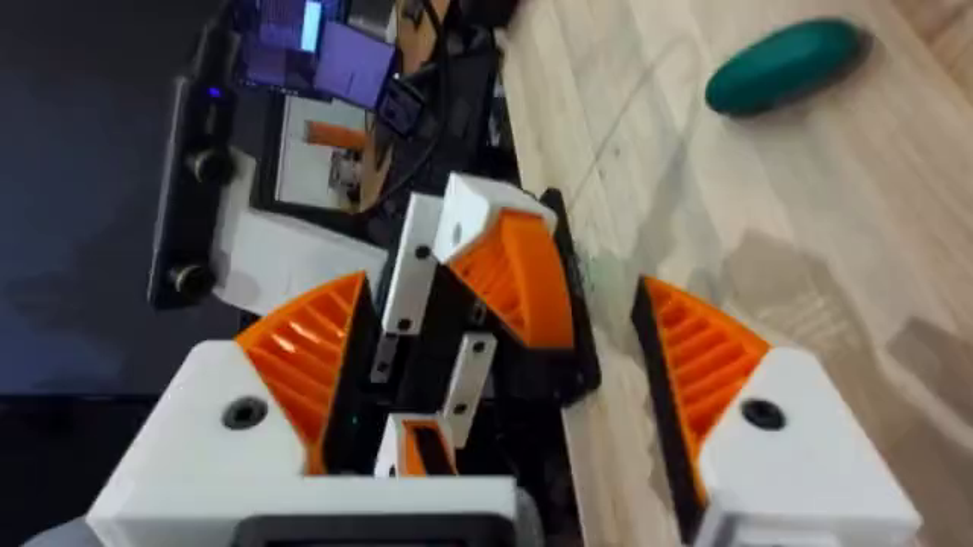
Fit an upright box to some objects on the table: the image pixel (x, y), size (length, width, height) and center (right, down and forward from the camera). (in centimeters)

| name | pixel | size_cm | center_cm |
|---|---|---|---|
| green oval object | [795, 61] | [7.7, 2.8, 2.9] | [15.5, -10.3, 28.8] |

